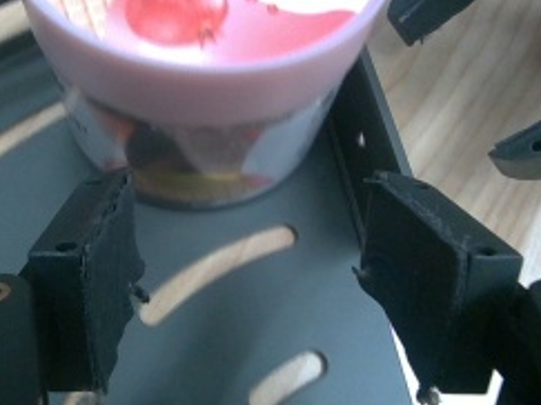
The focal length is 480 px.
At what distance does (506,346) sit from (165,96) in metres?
0.08

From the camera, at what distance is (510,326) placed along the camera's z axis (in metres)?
0.07

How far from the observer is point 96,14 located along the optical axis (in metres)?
0.10

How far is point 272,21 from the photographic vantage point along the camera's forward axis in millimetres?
107

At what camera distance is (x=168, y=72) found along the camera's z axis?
0.10 m

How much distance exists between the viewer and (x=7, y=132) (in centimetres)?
16.0

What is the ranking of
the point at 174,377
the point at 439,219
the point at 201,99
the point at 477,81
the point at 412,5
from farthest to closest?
the point at 477,81 > the point at 412,5 > the point at 174,377 > the point at 201,99 > the point at 439,219

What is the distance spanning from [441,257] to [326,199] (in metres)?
0.09

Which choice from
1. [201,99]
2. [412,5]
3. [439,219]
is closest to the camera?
[439,219]

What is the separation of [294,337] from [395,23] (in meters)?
0.12

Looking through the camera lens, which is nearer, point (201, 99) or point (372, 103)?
point (201, 99)

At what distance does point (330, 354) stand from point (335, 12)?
0.314 feet

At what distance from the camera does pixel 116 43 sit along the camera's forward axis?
0.10 meters

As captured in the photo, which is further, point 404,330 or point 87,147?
point 87,147

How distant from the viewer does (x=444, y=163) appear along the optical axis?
0.19m

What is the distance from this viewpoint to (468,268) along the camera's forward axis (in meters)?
0.08

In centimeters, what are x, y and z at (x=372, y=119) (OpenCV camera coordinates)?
(2.9, -2.5, 14.7)

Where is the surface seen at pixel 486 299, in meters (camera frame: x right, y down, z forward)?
(0.032, 0.014, 0.077)

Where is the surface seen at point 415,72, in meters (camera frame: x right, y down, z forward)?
(0.058, -0.054, 0.206)

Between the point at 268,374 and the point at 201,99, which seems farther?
the point at 268,374

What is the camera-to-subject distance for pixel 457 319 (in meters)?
0.08

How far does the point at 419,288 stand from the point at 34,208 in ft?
0.40

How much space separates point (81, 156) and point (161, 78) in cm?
7.5
